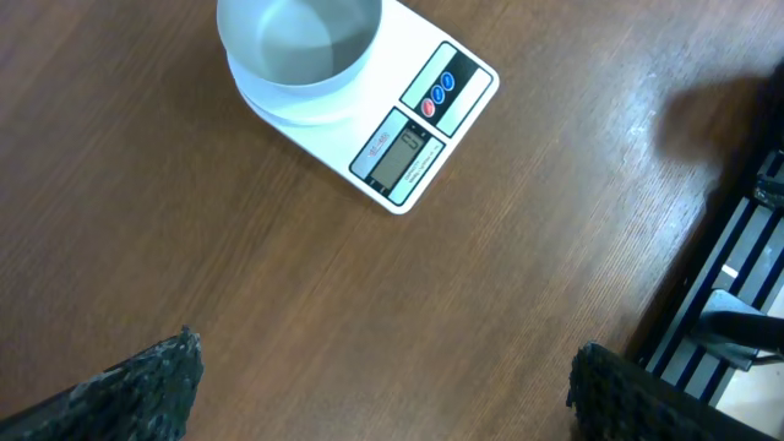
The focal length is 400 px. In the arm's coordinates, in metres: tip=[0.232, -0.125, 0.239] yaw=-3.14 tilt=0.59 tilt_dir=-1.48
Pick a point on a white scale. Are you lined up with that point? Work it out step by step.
White scale: pixel (382, 129)
Where the gripper would land: (408, 297)
Gap right in the image: about -0.023 m
Gap up in the image: about 0.142 m
Image right, in the arm's axes = (cos(yaw), sin(yaw)) = (cos(-3.14), sin(-3.14)) = (-1.000, -0.002)
Image up, in the arm's axes = (-sin(yaw), cos(yaw)) = (0.002, -1.000)
Move = gap right * image right + gap up * image up = -0.023 * (-1.000, -0.002) + 0.142 * (0.002, -1.000) = (0.023, -0.142) m
Goal = tip + move = (0.232, -0.125) + (0.023, -0.142) = (0.255, -0.267) m
Distance to move = sqrt(0.023^2 + (-0.142)^2) = 0.144 m
Lined up (within 0.02 m)? 0.144 >= 0.02, so no
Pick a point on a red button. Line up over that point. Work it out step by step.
Red button: pixel (429, 105)
Where the gripper would land: (408, 297)
Gap right in the image: about 0.017 m
Gap up in the image: about 0.163 m
Image right, in the arm's axes = (cos(yaw), sin(yaw)) = (cos(-3.14), sin(-3.14)) = (-1.000, -0.002)
Image up, in the arm's axes = (-sin(yaw), cos(yaw)) = (0.002, -1.000)
Move = gap right * image right + gap up * image up = 0.017 * (-1.000, -0.002) + 0.163 * (0.002, -1.000) = (-0.017, -0.163) m
Goal = tip + move = (0.232, -0.125) + (-0.017, -0.163) = (0.215, -0.288) m
Distance to move = sqrt((-0.017)^2 + (-0.163)^2) = 0.164 m
Lined up before the move (within 0.02 m)? 0.164 >= 0.02, so no
